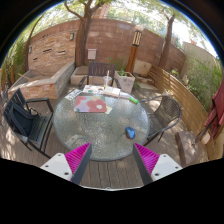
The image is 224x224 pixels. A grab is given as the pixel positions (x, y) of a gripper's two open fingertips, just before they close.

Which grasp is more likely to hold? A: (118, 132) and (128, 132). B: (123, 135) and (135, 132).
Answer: B

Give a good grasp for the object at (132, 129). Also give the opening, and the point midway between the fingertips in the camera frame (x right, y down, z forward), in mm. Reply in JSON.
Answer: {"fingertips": [[123, 130], [135, 135]], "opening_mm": 86, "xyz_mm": [115, 139, 556]}

